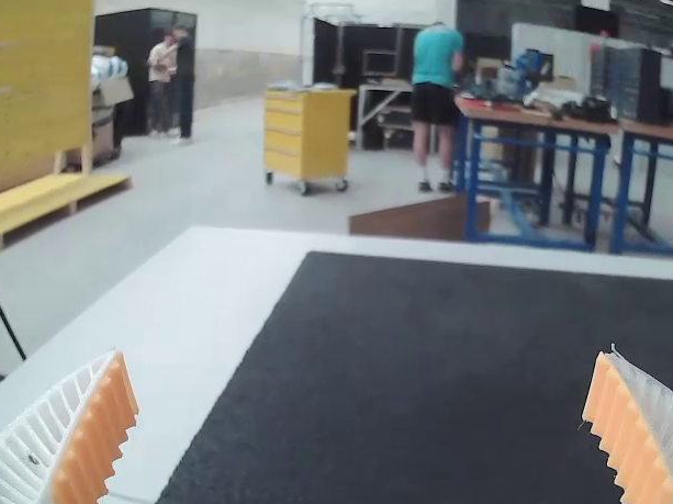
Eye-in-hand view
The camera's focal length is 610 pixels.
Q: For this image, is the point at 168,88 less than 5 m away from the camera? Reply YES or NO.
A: NO
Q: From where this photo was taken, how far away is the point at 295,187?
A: 5.22 m
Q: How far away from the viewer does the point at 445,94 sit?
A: 5.34 m
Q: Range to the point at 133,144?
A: 7.58 m
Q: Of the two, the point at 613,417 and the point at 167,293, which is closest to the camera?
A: The point at 613,417
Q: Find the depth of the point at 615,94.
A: 3.08 m
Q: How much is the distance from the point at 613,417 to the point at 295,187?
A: 5.16 m
